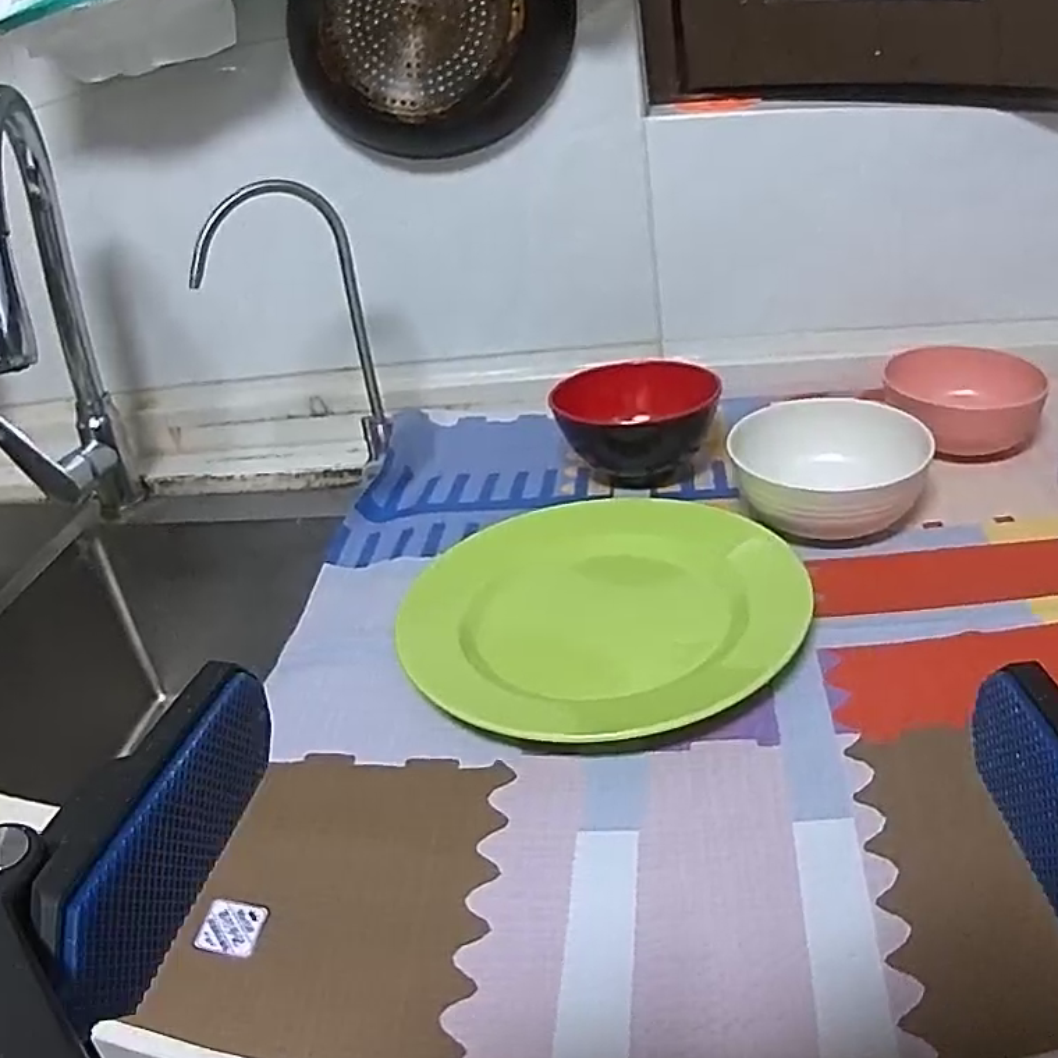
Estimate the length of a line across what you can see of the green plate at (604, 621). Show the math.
Real span ≈ 20.3 cm
Edge pixels: (394, 650), (813, 595)
Apparent span = √((813 - 394)² + (650 - 595)²) = 423 px
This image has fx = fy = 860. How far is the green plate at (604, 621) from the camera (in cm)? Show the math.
Depth = focal length · real span / apparent span = 860 · 20.3 / 423 = 41.3 cm
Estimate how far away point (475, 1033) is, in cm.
21.3
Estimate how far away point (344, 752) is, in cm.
34.2
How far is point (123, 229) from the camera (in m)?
0.62
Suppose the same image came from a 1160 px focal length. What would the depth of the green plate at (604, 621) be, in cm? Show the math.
Depth = focal length · real span / apparent span = 1160 · 20.3 / 423 = 55.7 cm
